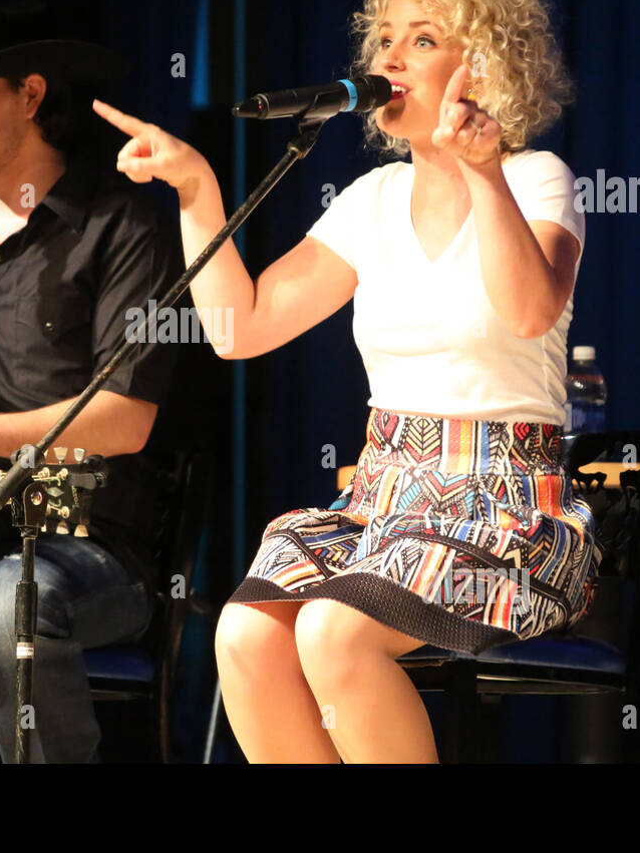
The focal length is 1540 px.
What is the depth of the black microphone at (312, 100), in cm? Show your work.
Opposite edges: (232, 114), (394, 87)
Physical span parallel to the image plane: about 23.0 cm
Span in pixels = sqrt((394 - 232)^2 + (114 - 87)^2) = 164 px
Depth = focal length * physical span / span in pixels = 1540 * 23.0 / 164 = 216.0 cm
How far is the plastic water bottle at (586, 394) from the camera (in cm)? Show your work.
Opposite edges: (585, 345), (587, 432)
Physical span parallel to the image plane: about 19.6 cm
Span in pixels = sqrt((587 - 585)^2 + (432 - 345)^2) = 87 px
Depth = focal length * physical span / span in pixels = 1540 * 19.6 / 87 = 346.9 cm
